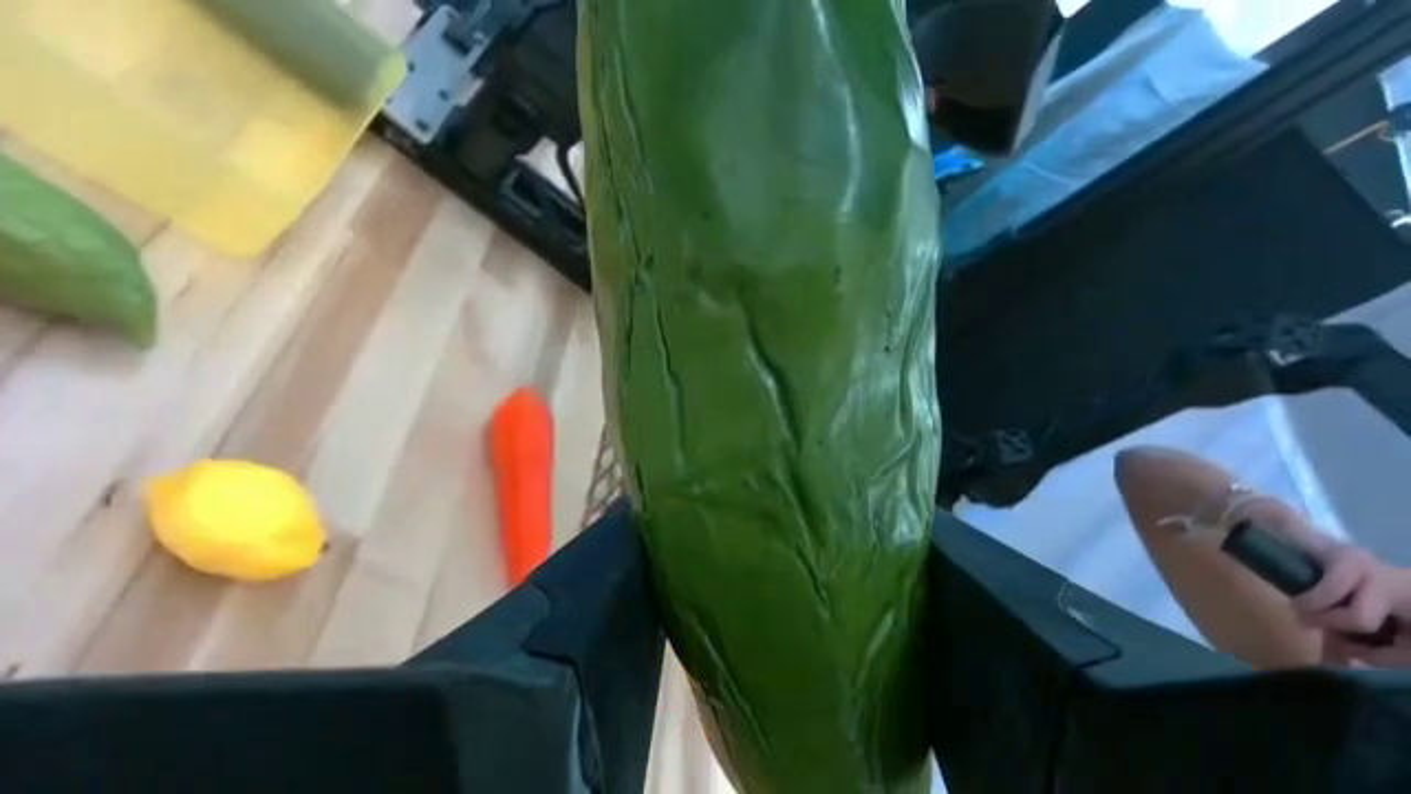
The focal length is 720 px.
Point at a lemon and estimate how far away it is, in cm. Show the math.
Position in the image: (232, 510)
Endpoints: (238, 462), (238, 578)
Apparent span = 578 - 462 = 116 px
Physical span ≈ 4.9 cm
Depth = focal length · physical span / apparent span = 720 · 4.9 / 116 = 30.4 cm
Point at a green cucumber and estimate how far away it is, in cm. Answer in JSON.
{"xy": [766, 206], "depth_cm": 7.0}
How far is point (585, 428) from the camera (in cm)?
54.1
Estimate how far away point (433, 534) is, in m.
0.404
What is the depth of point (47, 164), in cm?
34.4
